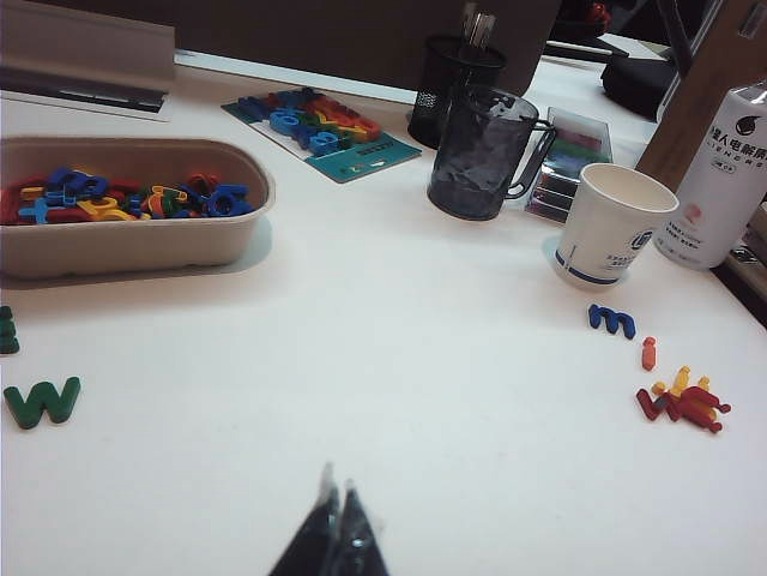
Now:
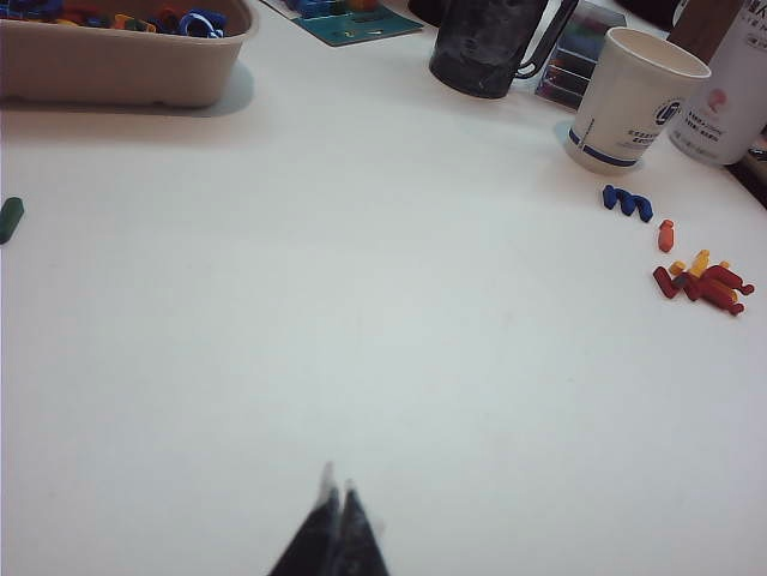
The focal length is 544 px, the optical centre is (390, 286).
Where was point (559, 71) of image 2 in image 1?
[545, 192]
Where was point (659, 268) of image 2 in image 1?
[641, 390]
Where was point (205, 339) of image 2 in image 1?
[234, 501]
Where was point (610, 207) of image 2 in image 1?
[596, 326]
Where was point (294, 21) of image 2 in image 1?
[306, 161]
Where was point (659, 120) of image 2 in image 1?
[635, 246]
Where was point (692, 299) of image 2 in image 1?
[673, 419]
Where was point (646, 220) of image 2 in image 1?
[630, 337]
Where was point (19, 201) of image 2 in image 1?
[77, 380]
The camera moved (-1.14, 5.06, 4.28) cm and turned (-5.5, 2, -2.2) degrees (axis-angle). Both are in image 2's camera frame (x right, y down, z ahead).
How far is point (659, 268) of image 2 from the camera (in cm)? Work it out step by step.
Match in image 1: (641, 390)
Lens distortion: small
Without the rotation = (641, 390) rotated by (5.5, -2, 2.2) degrees = (612, 344)
Disparity in y = 344 − 268 = 76 px
Pixels from centre = 344 − 286 = 58 px
Depth = (focal length × move down − pixels from centre × move ahead) / disparity = (544 × 5.06 − 58 × 4.28) / 76 = (2752.64 − 248.24) / 76 = 2504.4 / 76 = 33.0 cm
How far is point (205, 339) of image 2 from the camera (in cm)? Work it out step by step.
Match in image 1: (234, 501)
Lens distortion: small
Without the rotation = (234, 501) rotated by (5.5, -2, 2.2) degrees = (212, 438)
Disparity in y = 438 − 339 = 99 px
Pixels from centre = 438 − 286 = 152 px
Depth = (focal length × move down − pixels from centre × move ahead) / disparity = (544 × 5.06 − 152 × 4.28) / 99 = (2752.64 − 650.56) / 99 = 2102.08 / 99 = 21.2 cm
